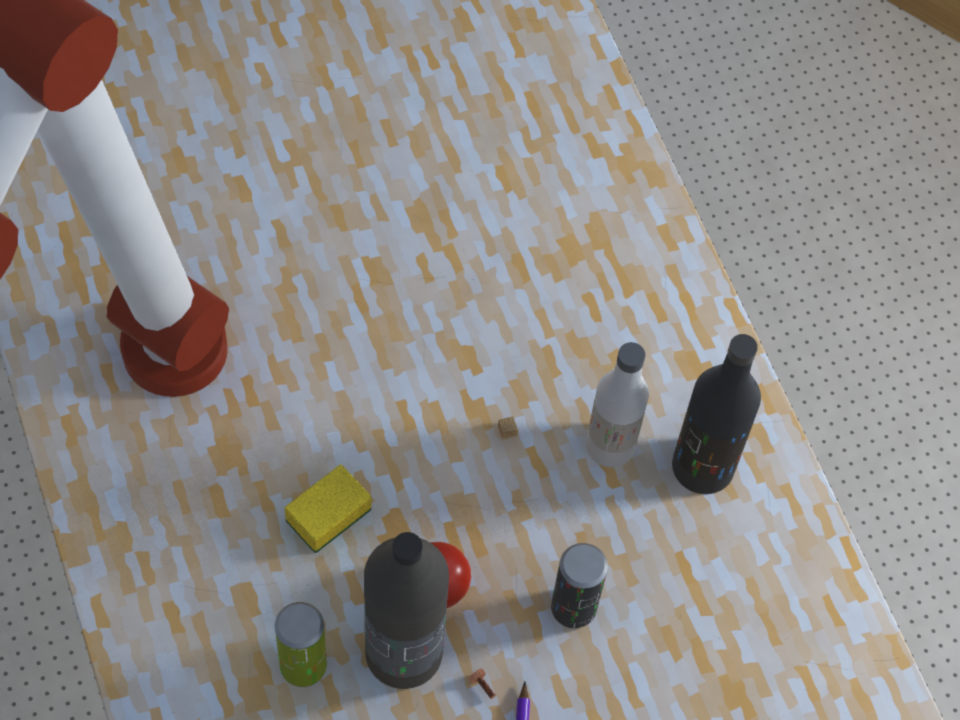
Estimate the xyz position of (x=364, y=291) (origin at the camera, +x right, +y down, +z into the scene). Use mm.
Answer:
(-143, -85, 2508)

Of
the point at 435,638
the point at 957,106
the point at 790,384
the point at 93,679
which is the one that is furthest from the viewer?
the point at 957,106

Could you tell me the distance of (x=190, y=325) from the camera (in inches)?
91.02

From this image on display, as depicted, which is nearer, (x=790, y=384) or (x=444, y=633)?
(x=444, y=633)

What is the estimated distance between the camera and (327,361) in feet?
8.069

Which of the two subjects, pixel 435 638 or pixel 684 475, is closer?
pixel 435 638

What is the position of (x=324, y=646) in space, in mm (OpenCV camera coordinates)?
(-170, 313, 2204)

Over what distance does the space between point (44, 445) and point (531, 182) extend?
2.293ft

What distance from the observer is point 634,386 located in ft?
7.411

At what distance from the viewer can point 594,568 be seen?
220.4 cm

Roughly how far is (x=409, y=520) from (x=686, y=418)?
13.64 inches

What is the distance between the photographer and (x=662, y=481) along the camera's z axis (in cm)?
240.4

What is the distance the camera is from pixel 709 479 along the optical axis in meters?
2.361

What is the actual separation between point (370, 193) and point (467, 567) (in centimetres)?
54.8

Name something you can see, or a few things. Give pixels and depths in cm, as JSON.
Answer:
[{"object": "sponge", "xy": [328, 508], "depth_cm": 232.6}]

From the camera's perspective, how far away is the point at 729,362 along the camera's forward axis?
2167mm

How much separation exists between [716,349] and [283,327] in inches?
21.02

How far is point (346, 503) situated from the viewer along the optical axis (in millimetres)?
2330
